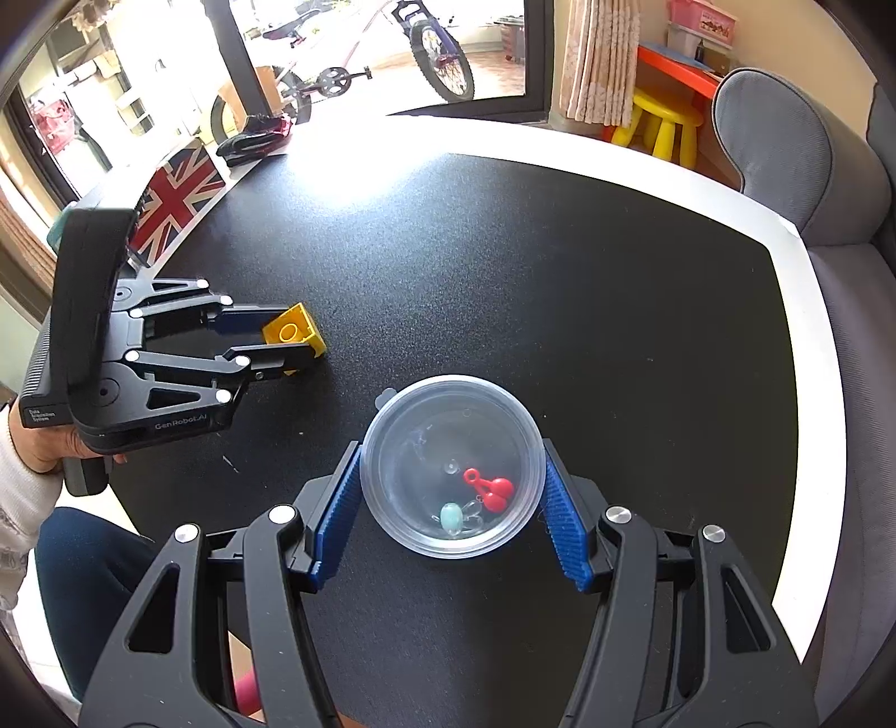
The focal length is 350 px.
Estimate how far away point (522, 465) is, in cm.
10.5
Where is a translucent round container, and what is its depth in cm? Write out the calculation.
Pixel: (452, 456)
Opposite edges: (360, 467), (545, 467)
Span in the image = 545 - 360 = 185 px
Real span ~ 5.9 cm
Distance from the camera = focal length * real span / span in the image = 350 * 5.9 / 185 = 11.2 cm
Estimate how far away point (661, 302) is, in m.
0.20
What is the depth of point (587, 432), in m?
0.17
